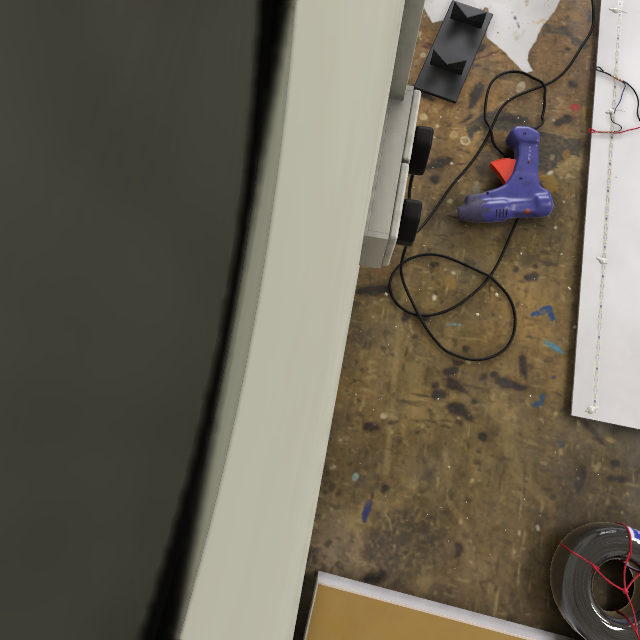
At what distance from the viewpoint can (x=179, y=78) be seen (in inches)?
16.10

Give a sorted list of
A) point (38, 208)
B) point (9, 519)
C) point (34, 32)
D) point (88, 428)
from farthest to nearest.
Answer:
point (88, 428) → point (9, 519) → point (38, 208) → point (34, 32)

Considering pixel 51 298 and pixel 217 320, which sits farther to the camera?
pixel 217 320

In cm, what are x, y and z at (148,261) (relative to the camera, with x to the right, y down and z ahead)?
(-13.4, -4.6, 41.2)

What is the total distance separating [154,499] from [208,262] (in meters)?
0.25

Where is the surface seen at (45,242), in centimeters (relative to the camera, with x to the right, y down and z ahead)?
(-14.3, -4.0, 27.5)

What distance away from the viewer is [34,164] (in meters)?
0.26

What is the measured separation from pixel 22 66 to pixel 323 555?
0.71m

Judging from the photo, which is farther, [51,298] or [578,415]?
[578,415]

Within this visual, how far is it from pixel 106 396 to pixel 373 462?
49.8cm

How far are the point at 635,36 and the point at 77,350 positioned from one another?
107.4 centimetres

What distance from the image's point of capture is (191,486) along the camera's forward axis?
0.02 metres

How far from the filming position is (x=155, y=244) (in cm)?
42.0

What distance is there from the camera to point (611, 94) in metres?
0.91

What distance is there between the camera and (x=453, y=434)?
79.8 cm

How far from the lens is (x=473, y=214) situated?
0.84 m

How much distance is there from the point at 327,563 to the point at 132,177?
616 mm

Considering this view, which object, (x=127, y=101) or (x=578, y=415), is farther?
(x=578, y=415)

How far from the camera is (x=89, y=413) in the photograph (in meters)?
0.36

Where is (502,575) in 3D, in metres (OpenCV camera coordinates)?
(0.260, 0.364, 0.751)

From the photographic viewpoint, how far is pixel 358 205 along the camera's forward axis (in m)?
0.14

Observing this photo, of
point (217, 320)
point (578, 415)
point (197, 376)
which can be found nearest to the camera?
point (197, 376)

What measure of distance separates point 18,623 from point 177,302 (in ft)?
0.89
